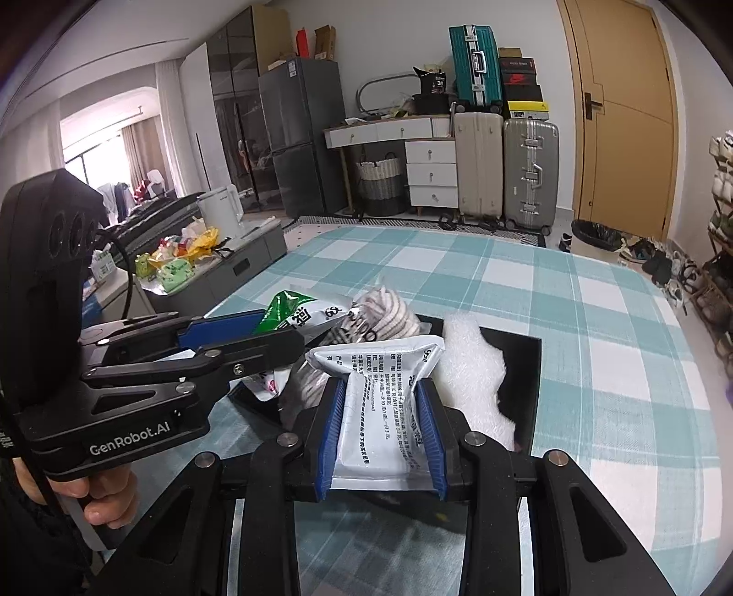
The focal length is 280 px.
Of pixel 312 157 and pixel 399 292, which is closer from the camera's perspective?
pixel 399 292

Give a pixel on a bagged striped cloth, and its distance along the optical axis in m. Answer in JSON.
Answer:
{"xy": [390, 317], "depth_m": 0.180}

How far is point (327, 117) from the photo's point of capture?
1.935 m

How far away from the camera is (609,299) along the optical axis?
321 mm

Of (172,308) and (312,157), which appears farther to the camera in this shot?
(312,157)

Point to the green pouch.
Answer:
(284,307)

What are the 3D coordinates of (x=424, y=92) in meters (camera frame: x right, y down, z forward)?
(0.318, -1.585, 1.508)

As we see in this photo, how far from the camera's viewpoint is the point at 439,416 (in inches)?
3.43

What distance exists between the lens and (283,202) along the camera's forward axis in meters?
2.436

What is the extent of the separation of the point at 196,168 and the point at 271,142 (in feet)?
5.478

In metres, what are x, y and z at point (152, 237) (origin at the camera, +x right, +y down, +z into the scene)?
(-1.495, -0.523, 1.346)

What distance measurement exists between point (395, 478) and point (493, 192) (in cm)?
192.8

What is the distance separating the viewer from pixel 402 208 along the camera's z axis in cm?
214.1

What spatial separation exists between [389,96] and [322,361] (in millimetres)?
2497

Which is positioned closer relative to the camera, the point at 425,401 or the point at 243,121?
the point at 425,401

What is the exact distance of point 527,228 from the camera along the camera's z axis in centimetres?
163.0

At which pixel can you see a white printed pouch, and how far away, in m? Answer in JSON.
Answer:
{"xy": [385, 413], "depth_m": 0.104}

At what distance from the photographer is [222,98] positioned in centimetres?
211.5

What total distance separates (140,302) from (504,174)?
6.503 ft

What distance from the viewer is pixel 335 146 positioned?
196.7cm

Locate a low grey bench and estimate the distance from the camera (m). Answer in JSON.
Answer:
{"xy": [238, 262], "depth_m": 0.975}
